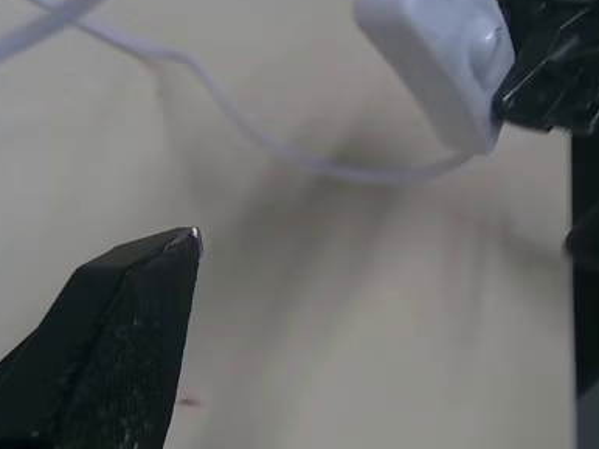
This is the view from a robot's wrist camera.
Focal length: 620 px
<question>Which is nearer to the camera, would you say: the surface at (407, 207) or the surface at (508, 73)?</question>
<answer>surface at (508, 73)</answer>
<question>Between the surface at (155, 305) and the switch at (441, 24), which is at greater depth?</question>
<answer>switch at (441, 24)</answer>
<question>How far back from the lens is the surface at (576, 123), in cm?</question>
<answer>17.5</answer>
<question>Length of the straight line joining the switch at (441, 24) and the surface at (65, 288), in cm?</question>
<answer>8.2</answer>
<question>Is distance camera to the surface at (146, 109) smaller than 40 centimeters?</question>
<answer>yes</answer>
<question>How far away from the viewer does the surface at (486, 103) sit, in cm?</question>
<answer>13.9</answer>
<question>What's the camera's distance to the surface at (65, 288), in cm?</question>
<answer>7.5</answer>
